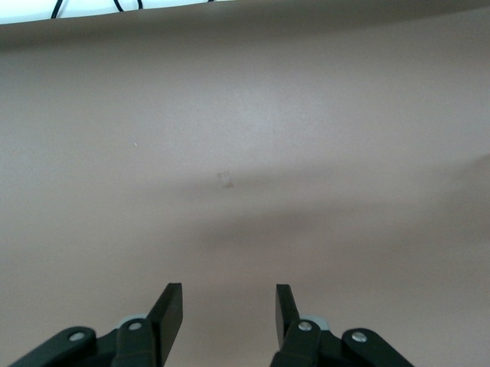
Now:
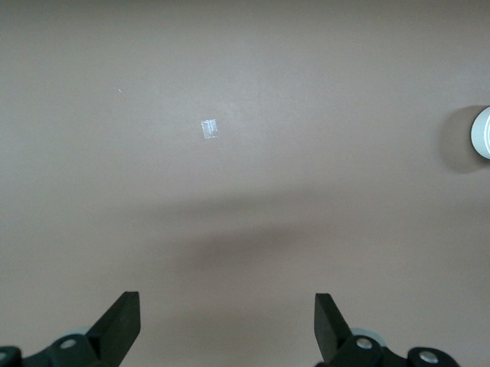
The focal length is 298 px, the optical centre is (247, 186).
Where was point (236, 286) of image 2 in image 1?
[253, 334]
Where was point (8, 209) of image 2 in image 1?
[31, 260]
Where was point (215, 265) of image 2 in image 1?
[232, 314]
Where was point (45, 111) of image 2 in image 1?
[64, 165]
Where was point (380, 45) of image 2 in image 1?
[402, 91]
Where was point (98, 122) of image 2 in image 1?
[115, 175]
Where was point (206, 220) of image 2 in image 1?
[222, 270]
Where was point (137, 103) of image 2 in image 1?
[153, 156]
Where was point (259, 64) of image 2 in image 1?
[275, 114]
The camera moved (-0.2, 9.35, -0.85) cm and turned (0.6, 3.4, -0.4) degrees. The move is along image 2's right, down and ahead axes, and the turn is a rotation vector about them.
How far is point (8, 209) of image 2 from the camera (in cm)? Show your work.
Match in image 1: (31, 260)
Lens distortion: small
Corrected for the turn = (31, 260) rotated by (-0.6, -3.4, 0.4) degrees = (2, 265)
Parallax in y = 265 − 209 = 56 px
Pixels from centre = 265 − 186 = 79 px
Depth = (focal length × move down − pixels from centre × move ahead) / parallax = (298 × 9.35 − 79 × (-0.85)) / 56 = (2786.3 − (-67.15)) / 56 = 2853.45 / 56 = 51.0 cm
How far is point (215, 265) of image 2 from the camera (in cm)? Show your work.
Match in image 1: (232, 314)
Lens distortion: small
Corrected for the turn = (232, 314) rotated by (-0.6, -3.4, 0.4) degrees = (213, 318)
Parallax in y = 318 − 265 = 53 px
Pixels from centre = 318 − 186 = 132 px
Depth = (focal length × move down − pixels from centre × move ahead) / parallax = (298 × 9.35 − 132 × (-0.85)) / 53 = (2786.3 − (-112.2)) / 53 = 2898.5 / 53 = 54.7 cm
